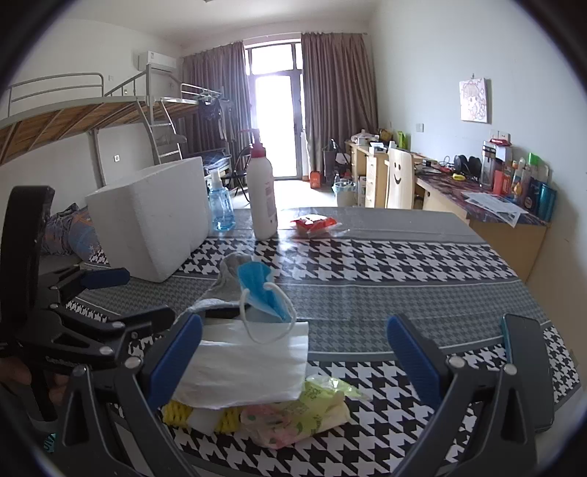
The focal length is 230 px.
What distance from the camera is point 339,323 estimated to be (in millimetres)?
231

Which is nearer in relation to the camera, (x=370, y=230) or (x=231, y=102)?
(x=370, y=230)

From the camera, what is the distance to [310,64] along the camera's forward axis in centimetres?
272.4

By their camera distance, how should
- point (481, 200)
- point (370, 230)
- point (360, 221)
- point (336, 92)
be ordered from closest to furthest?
point (370, 230)
point (360, 221)
point (481, 200)
point (336, 92)

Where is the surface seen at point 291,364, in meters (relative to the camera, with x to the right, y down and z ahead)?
(-0.002, 0.083, 0.148)

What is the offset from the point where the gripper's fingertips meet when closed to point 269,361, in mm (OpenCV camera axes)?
(-19, 46, 23)

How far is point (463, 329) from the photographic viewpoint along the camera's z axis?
0.194 m

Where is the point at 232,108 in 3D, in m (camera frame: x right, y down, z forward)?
(-1.032, -2.354, 3.119)

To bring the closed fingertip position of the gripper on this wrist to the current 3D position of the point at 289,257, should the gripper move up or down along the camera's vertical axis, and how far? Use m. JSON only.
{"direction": "up", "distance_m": 0.025}

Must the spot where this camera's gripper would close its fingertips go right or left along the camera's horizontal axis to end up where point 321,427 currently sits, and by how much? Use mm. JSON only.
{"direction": "right", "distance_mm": 19}

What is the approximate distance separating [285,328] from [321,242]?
220mm

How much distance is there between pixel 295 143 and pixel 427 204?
3.261m

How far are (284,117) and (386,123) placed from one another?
170.5 centimetres

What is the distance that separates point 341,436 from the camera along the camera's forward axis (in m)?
0.125

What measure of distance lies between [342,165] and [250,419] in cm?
320.9

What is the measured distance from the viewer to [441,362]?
63 millimetres

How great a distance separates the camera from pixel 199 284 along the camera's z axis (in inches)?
11.94

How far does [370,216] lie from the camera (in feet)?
1.571

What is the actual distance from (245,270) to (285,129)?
3.903 meters

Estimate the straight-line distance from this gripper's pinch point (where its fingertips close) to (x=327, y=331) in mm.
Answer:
111

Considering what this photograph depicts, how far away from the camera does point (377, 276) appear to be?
29.6cm

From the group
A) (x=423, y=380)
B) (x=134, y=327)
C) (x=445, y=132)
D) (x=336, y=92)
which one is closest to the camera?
(x=423, y=380)

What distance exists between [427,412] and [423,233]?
354mm

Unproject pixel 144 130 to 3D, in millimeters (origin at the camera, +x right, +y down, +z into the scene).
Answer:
(-2206, -1768, 2421)

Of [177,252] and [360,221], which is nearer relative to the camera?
[177,252]

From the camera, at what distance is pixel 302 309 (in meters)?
0.254

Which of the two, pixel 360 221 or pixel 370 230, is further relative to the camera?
pixel 360 221
